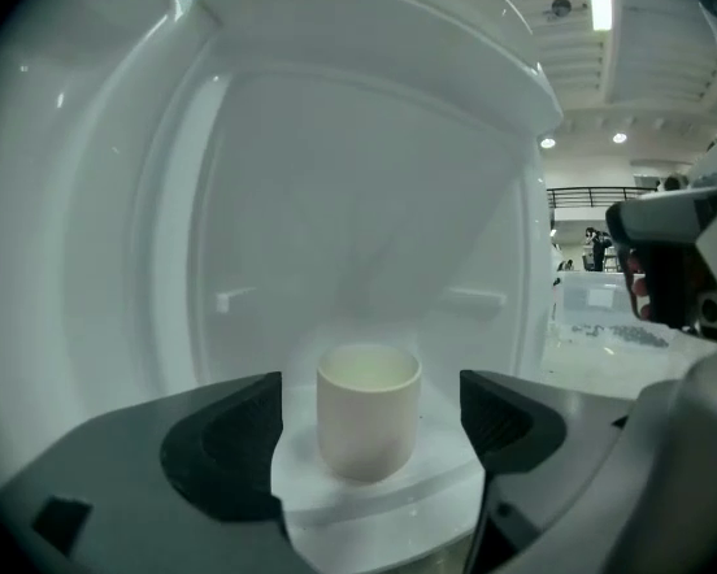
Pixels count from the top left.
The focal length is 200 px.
**Of the point at column 483, row 392 and the point at column 259, row 369, which sits deeper in the scene?**
point at column 259, row 369

**When you look at this photo, can you tell me which of the two, the point at column 489, row 424 or the point at column 257, row 370, is positioned farther away from the camera that took it?**
point at column 257, row 370

**If I drew a straight line from the point at column 489, row 424 to the point at column 257, row 370, how long would it be in centimeters? Leave out the unit.**
32.5

